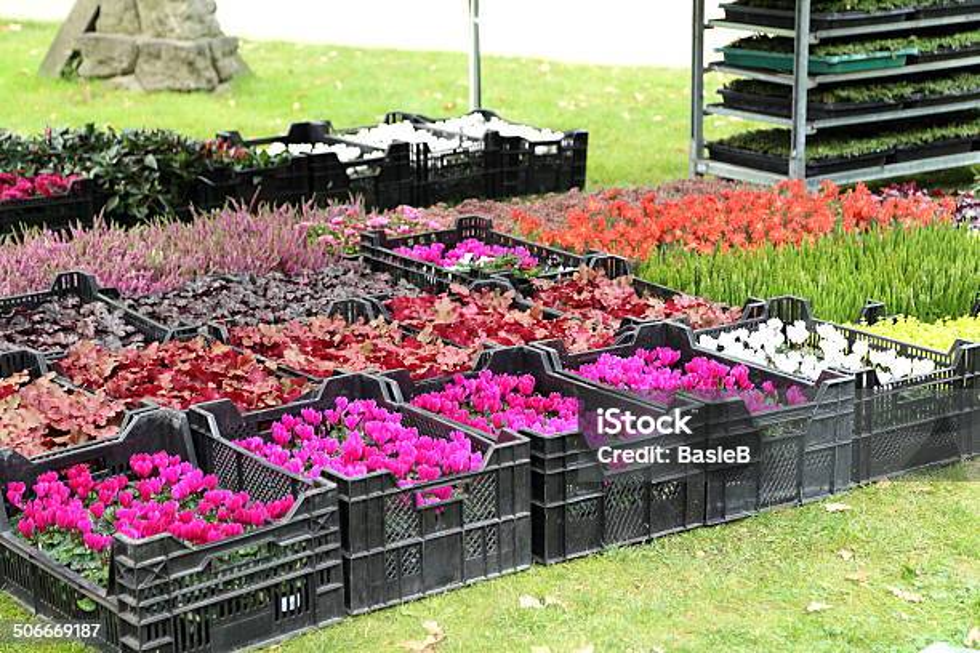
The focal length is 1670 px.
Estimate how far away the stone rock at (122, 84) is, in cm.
1756.2
